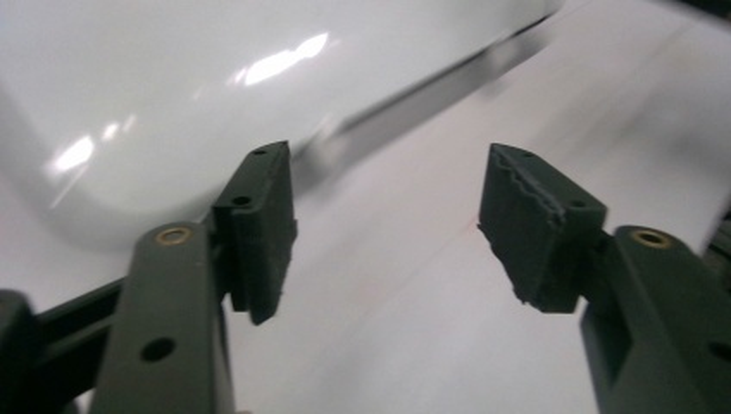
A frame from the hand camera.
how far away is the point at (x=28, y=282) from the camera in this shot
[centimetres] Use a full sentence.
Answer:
In camera coordinates, the point at (x=28, y=282) has a depth of 17.3 centimetres.
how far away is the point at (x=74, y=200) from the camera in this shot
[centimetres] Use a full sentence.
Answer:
In camera coordinates, the point at (x=74, y=200) has a depth of 14.7 centimetres.
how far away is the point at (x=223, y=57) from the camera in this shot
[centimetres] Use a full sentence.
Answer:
In camera coordinates, the point at (x=223, y=57) has a depth of 17.9 centimetres.
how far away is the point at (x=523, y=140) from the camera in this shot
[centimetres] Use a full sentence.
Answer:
In camera coordinates, the point at (x=523, y=140) has a depth of 26.9 centimetres.
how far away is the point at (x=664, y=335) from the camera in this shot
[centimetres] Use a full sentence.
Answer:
In camera coordinates, the point at (x=664, y=335) has a depth of 5.3 centimetres.
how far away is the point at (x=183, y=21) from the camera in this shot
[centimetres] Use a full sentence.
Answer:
In camera coordinates, the point at (x=183, y=21) has a depth of 17.0 centimetres.
